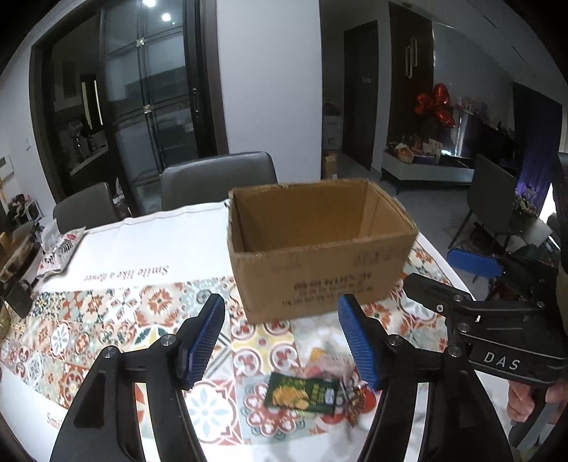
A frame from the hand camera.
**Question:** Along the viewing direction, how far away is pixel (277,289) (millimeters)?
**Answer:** The camera is 255 mm from pixel (277,289).

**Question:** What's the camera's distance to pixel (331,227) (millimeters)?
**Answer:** Roughly 392 mm.

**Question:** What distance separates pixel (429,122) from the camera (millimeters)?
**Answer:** 1834 mm from the camera.

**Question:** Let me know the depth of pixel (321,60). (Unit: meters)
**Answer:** About 0.948 m from the camera.

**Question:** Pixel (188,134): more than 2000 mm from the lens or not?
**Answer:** no

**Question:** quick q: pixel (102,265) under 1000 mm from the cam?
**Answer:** yes

